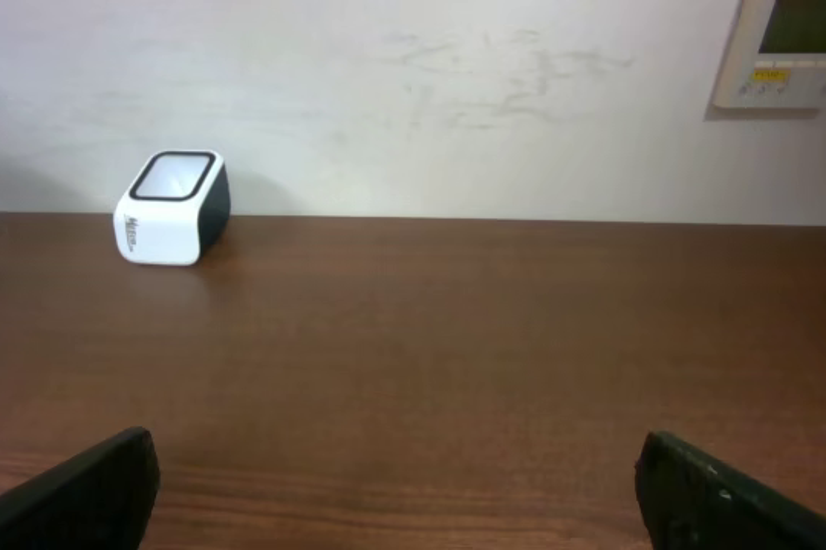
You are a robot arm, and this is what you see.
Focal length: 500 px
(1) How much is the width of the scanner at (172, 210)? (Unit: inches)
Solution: about 4.8in
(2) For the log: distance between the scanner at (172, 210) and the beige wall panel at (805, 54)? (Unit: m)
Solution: about 0.676m
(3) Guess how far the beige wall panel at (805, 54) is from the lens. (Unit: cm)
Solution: about 51.8cm
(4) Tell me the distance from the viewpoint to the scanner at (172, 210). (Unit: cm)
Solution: about 49.4cm
